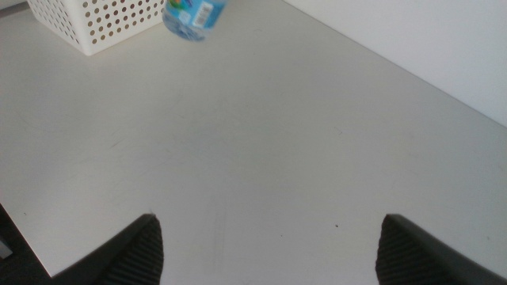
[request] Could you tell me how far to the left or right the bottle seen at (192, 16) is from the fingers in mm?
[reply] That's 77 millimetres to the left.
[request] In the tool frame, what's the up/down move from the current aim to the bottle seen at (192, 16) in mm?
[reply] Go 64 millimetres up.
